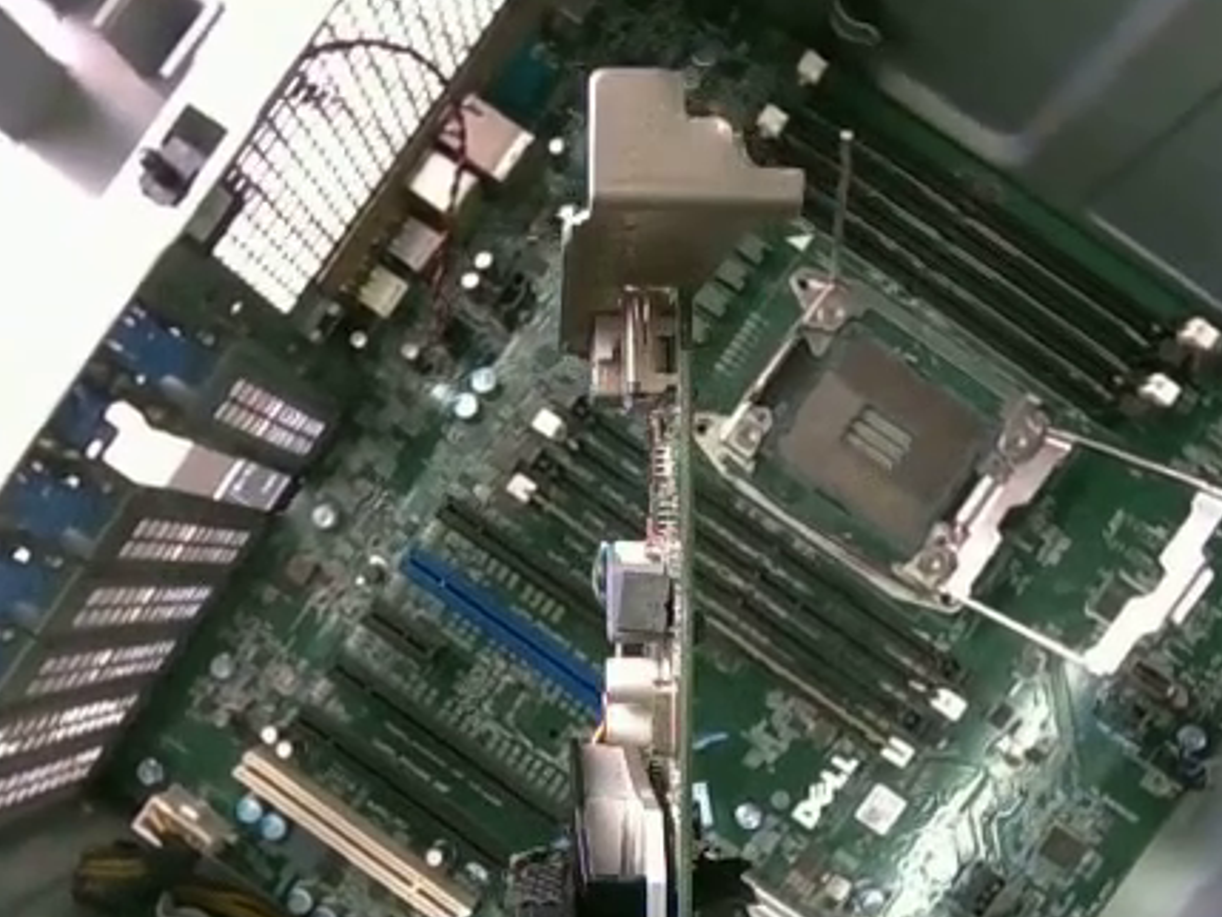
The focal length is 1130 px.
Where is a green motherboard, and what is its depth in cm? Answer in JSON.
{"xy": [935, 795], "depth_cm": 34.9}
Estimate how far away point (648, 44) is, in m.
0.357
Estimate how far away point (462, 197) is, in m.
0.328
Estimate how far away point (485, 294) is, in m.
0.355
